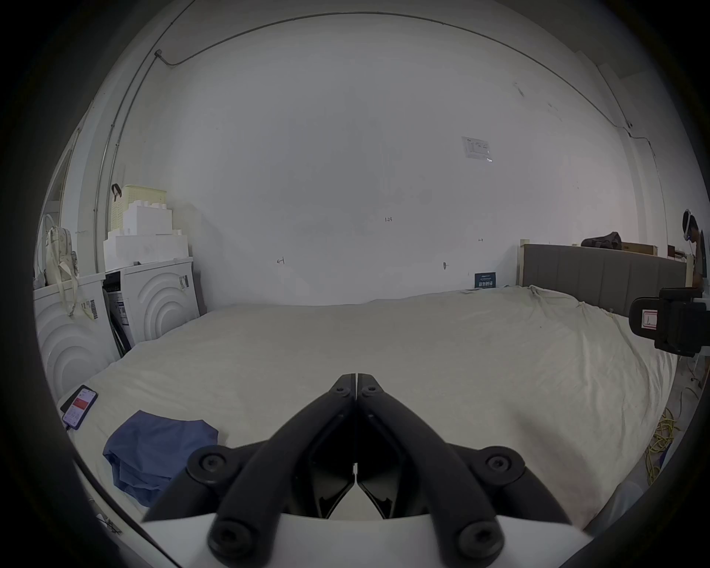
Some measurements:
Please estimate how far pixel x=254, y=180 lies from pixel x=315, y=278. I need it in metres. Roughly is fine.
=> 0.72 metres
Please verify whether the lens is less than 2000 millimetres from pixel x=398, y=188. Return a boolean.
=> true
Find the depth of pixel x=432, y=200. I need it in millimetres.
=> 1125 millimetres
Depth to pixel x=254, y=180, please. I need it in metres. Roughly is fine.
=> 1.09 metres
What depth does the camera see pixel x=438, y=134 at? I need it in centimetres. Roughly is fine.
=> 104 centimetres
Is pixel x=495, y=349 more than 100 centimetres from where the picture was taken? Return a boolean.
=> false
